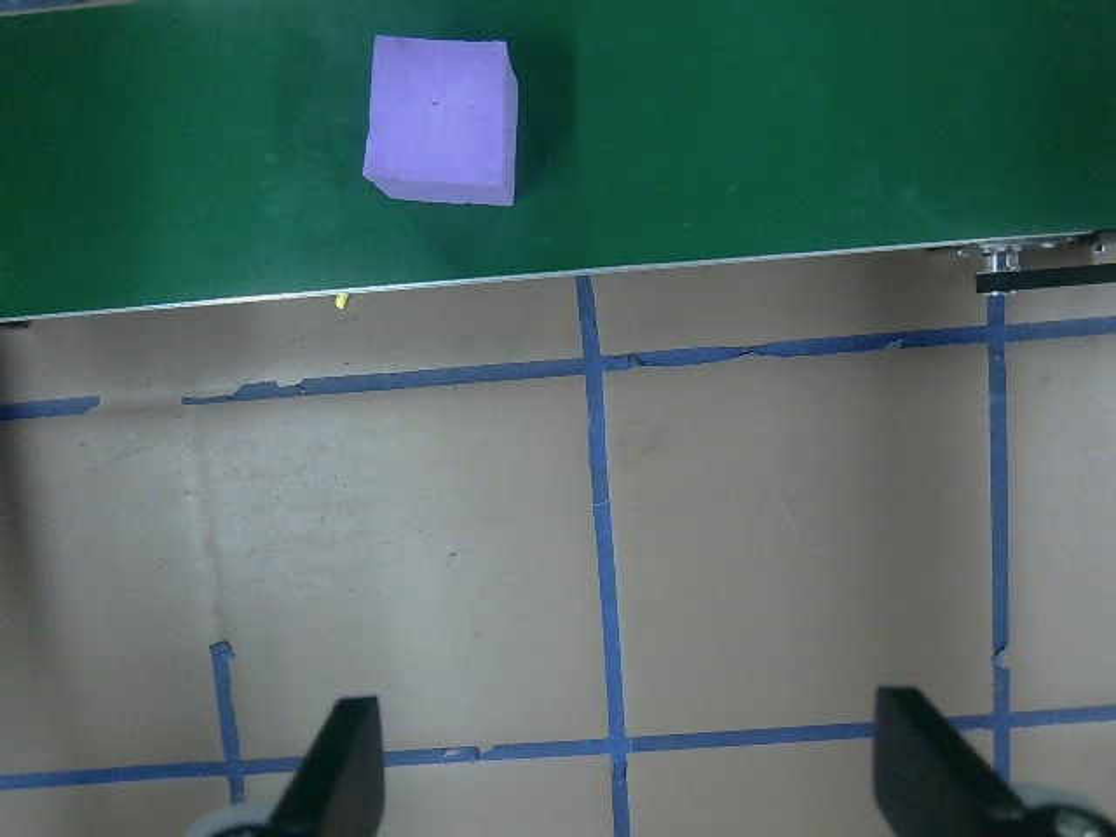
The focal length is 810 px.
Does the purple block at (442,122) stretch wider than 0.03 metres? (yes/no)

Yes.

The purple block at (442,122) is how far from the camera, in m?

0.356

